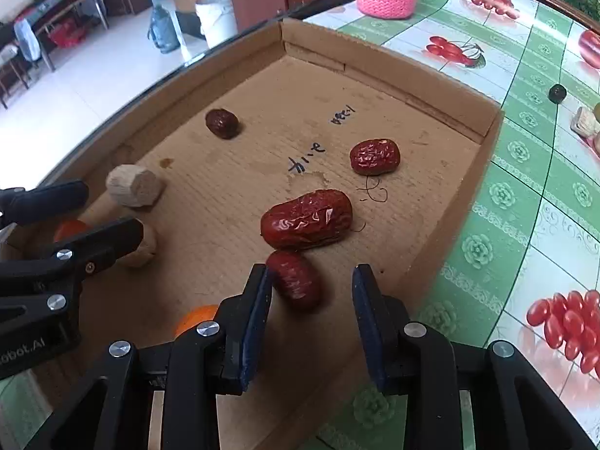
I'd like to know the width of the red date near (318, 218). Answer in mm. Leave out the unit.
24
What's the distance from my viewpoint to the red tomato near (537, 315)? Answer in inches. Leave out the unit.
4.8
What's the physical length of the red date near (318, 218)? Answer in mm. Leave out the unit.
44
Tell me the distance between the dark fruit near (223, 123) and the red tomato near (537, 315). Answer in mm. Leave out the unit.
228
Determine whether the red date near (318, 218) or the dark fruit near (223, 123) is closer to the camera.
red date
